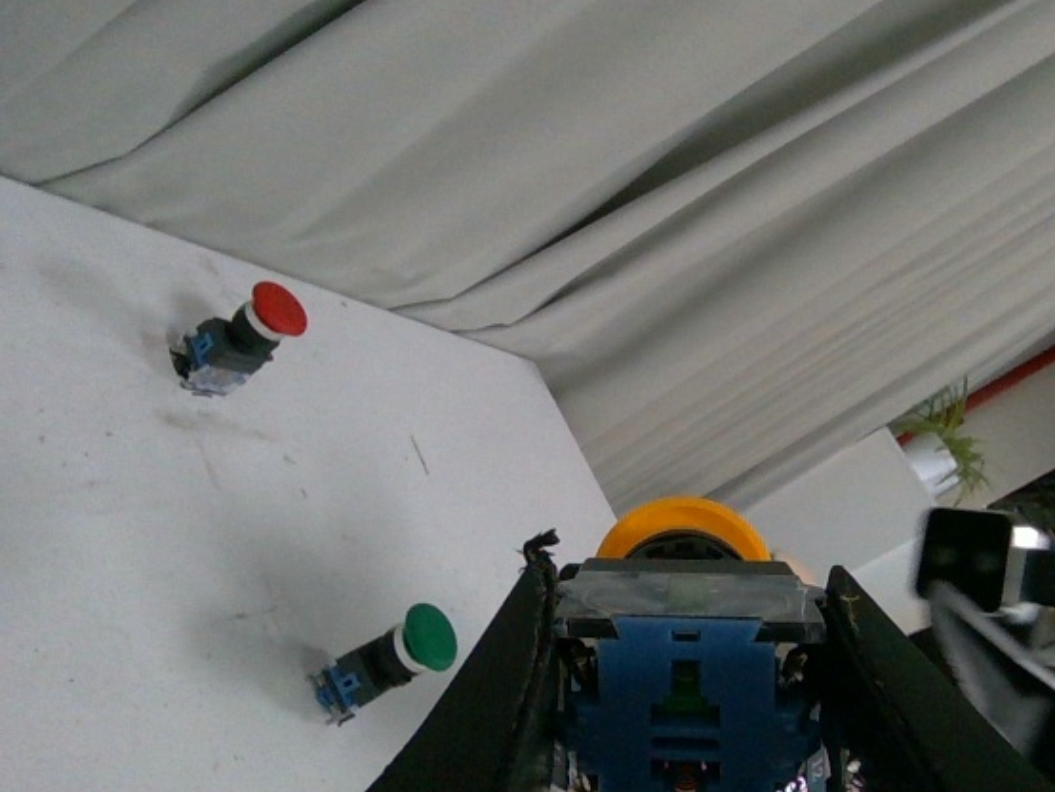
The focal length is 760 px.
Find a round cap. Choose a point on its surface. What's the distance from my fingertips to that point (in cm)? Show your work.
Where the fingertips would meet: at (677, 563), depth ~ 10.2 cm
Round cap: at (429, 638), depth ~ 40.8 cm
Forward = object depth - fingertip depth = 40.8 - 10.2 = 30.6 cm
Right of the fingertips ~ -10.6 cm
Down from the fingertips ~ 10.6 cm
Total distance = sqrt(forward**2 + right**2 + down**2) = sqrt(30.6**2 + (-10.6)**2 + 10.6**2) = 34.1 cm
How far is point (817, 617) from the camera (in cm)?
8.6
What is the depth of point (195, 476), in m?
0.422
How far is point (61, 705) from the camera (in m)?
0.300
